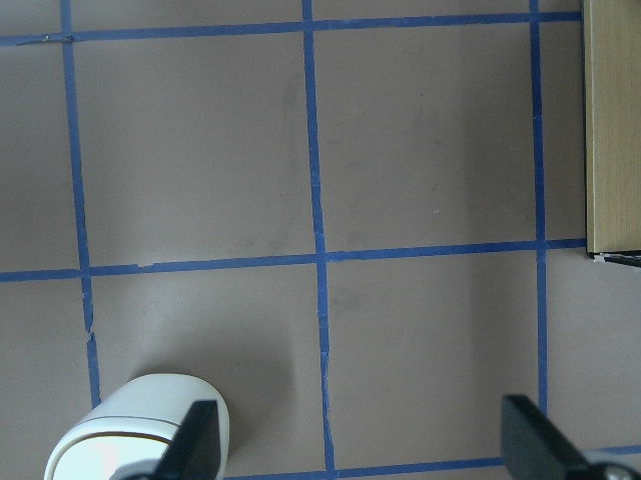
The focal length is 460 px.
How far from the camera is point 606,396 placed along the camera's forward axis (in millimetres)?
510

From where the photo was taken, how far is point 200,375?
490 mm

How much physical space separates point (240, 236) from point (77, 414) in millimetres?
257

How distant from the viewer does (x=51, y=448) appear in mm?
489

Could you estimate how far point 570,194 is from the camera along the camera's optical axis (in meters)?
0.490

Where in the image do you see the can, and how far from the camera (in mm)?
(141, 425), 359 mm

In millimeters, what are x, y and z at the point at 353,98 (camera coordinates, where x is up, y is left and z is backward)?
(142, -27, -473)

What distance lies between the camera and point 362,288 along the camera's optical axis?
1.605ft

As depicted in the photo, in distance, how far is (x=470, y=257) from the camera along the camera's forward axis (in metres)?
0.491

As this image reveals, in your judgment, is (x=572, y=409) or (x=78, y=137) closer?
(x=78, y=137)

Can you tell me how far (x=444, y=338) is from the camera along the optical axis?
19.58 inches

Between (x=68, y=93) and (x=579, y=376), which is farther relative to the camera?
(x=579, y=376)

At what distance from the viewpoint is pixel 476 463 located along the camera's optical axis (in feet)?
1.674

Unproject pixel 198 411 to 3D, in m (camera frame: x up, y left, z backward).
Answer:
(-0.051, 0.037, -0.136)

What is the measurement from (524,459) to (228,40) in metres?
0.450

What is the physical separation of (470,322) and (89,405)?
414mm

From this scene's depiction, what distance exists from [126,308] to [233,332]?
0.113 m

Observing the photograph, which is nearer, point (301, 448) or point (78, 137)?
point (78, 137)
